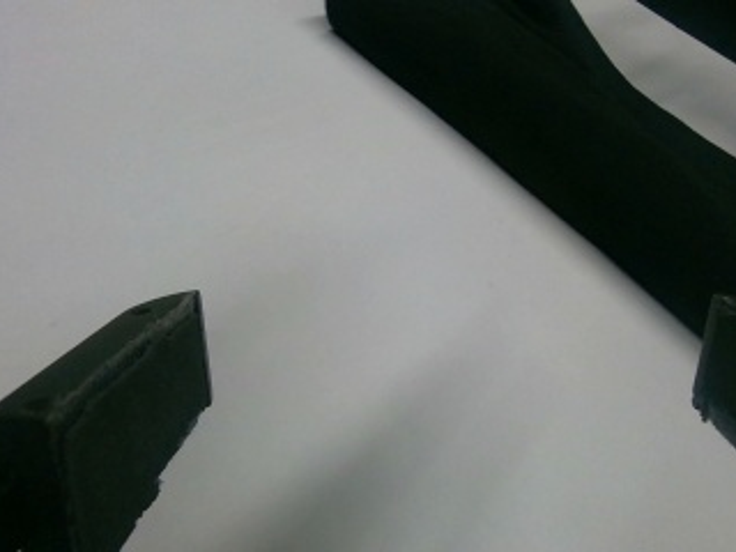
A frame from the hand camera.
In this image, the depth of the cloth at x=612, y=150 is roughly 24cm.
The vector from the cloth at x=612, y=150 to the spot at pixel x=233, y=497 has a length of 23cm.
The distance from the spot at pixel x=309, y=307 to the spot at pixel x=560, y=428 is 11cm.
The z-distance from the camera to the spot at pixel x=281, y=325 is 18cm.
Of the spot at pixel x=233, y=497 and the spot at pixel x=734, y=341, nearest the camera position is the spot at pixel x=734, y=341.
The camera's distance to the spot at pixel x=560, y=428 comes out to 18cm.
